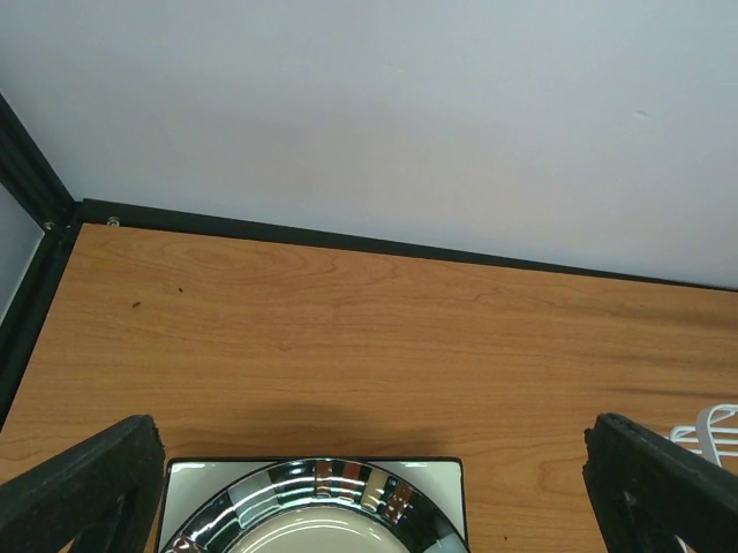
**Compute the norm of the vector from the point at [57, 235] to the point at [461, 106]. Report lengths in mm.**
about 398 millimetres

**I'd like the distance from the camera to the point at [447, 104]. Report lengths in mm.**
about 314 millimetres

**For this image, is the camera closer to the point at [57, 235] or not, when compared with the point at [174, 60]? Return a boolean.**
false

**Okay, how far behind the point at [427, 521] does the point at [653, 241] sit in mm?**
about 138 millimetres

